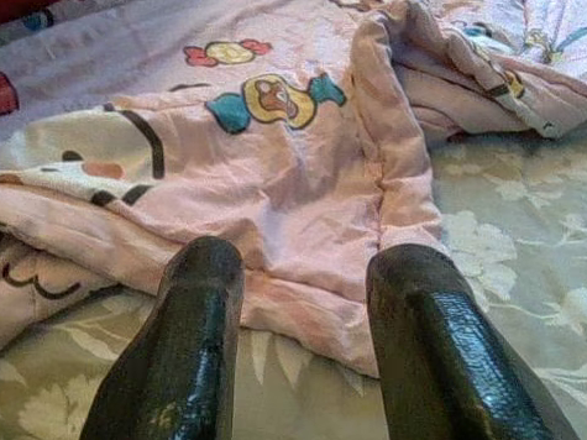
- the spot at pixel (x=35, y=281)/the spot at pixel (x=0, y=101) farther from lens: The spot at pixel (x=0, y=101).
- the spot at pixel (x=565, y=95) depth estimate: 49.6 cm.
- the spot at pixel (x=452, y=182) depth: 47.0 cm.
